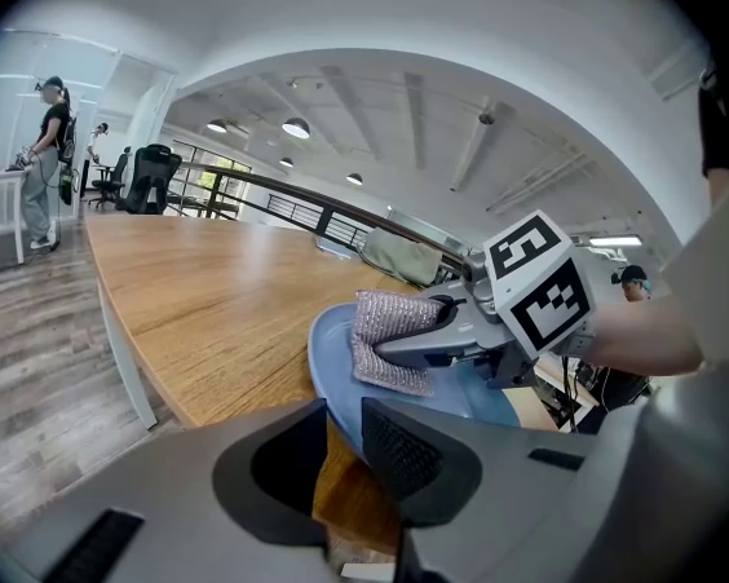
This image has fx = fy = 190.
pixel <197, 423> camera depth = 7.6cm
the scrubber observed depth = 19.2cm
